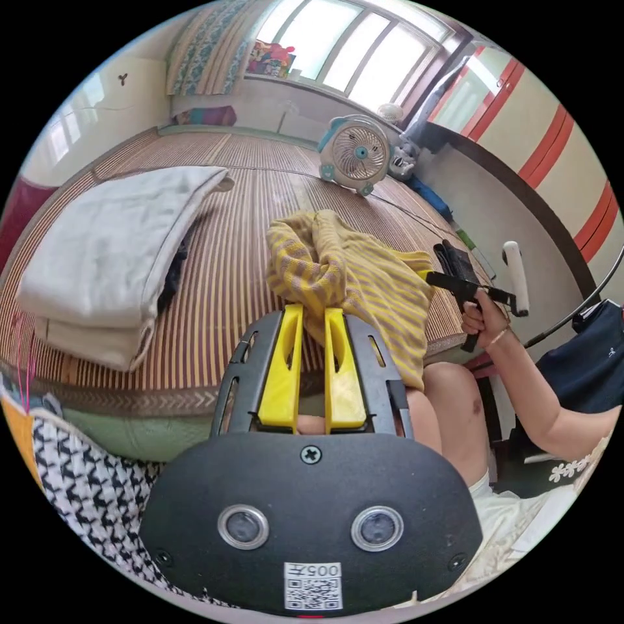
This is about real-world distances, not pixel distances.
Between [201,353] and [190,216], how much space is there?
203 millimetres

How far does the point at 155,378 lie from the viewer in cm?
17.6

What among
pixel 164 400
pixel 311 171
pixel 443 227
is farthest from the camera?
pixel 443 227

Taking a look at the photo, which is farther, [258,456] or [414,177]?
[414,177]

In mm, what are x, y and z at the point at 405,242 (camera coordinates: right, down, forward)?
(333, -268, 590)

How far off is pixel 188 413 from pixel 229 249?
276 millimetres

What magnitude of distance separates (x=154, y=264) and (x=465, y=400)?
547mm

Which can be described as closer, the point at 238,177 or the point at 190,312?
the point at 190,312

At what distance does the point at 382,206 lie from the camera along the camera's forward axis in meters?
0.708

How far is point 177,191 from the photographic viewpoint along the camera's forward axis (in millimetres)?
199

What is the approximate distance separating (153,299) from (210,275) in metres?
0.129

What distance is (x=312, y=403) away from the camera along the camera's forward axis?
23.0cm

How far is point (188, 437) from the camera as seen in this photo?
17.1 cm

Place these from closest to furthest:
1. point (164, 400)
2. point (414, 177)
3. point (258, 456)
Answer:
point (258, 456) → point (164, 400) → point (414, 177)

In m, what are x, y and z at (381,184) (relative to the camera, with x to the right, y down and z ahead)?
(0.442, -0.862, 0.976)

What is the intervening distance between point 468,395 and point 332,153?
862 millimetres

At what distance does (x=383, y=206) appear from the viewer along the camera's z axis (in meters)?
0.711

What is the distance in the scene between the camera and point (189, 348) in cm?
21.2

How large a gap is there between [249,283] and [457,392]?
1.437 ft

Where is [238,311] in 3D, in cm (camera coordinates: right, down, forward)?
(-11.3, -0.8, 26.1)

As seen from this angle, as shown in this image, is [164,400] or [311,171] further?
[311,171]

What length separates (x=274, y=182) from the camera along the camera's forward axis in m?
0.480

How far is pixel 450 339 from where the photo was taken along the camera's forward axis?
1.404 feet
